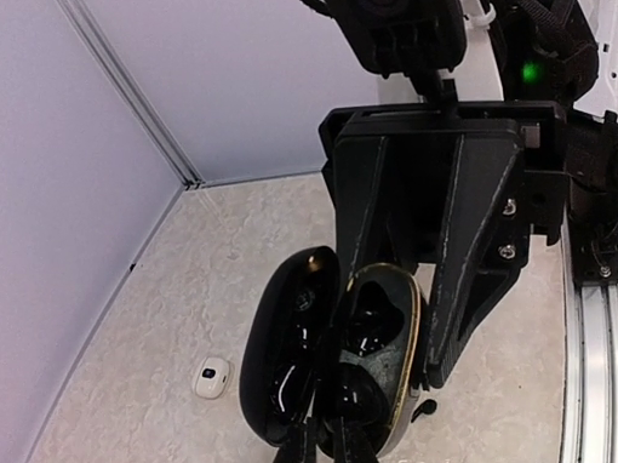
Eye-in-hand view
Question: With x increasing toward the image's left edge, which of the metal rail at (608, 395) or the white earbud at (211, 379) has the smaller x?
A. the white earbud B. the metal rail
Answer: B.

Question: Packing a shelf left to right in the order shown in the photo, does the metal rail at (608, 395) go in after or before the white earbud at (211, 379)?
A. after B. before
Answer: A.

Question: Which of the white earbud at (211, 379) or the metal rail at (608, 395) could the wrist camera touch with a shorter straight move?
A. the white earbud B. the metal rail
Answer: B.

